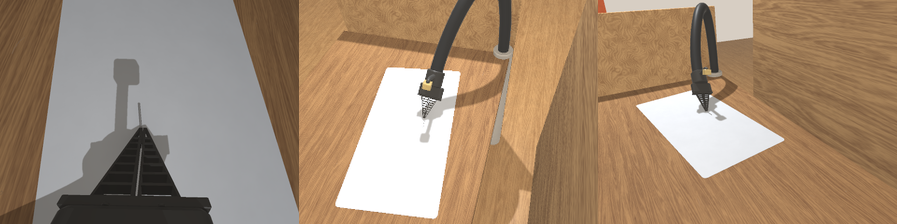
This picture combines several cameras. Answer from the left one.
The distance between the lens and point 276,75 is 242 millimetres.
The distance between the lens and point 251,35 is 258 millimetres.
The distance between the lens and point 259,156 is 187 millimetres.
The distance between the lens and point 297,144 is 209 millimetres.
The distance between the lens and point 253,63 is 238 millimetres.
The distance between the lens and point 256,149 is 189 millimetres.
